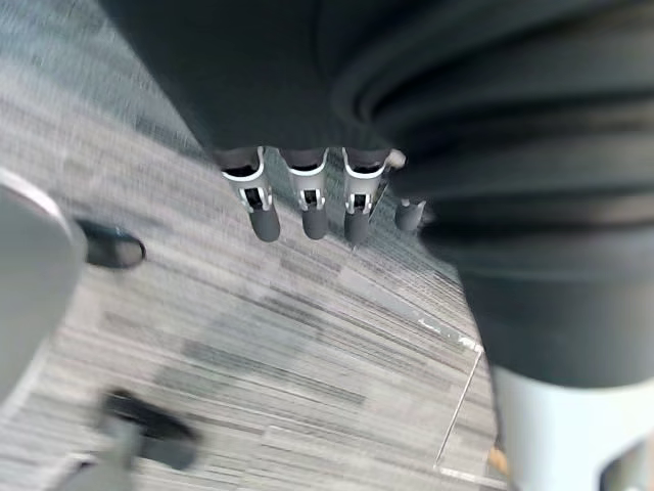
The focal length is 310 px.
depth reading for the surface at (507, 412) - 82 millimetres
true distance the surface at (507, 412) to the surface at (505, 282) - 43 millimetres
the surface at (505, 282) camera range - 62 millimetres
